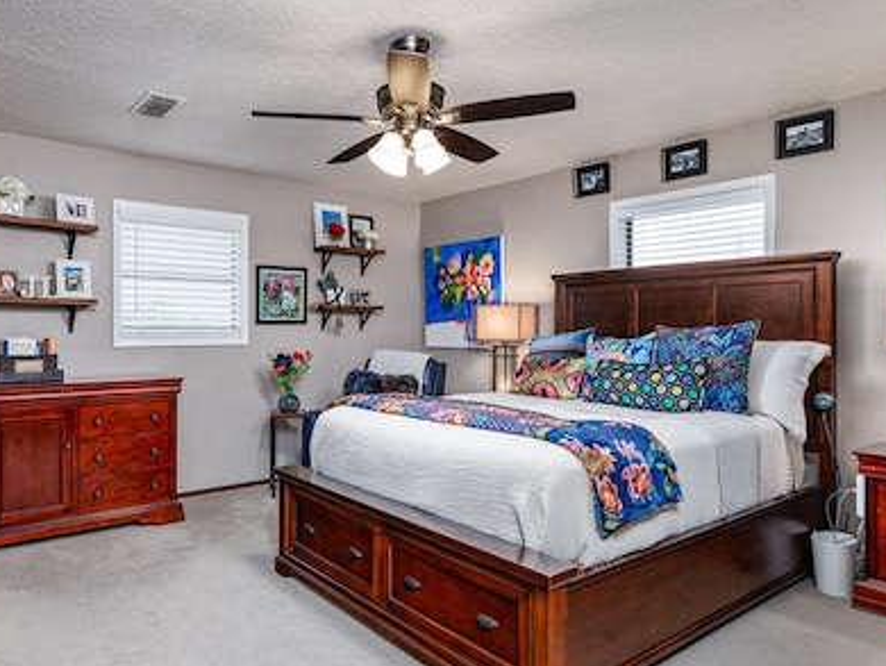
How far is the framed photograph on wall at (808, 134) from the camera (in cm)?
367.4
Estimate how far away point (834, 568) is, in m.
3.10
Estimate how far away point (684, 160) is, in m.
4.23
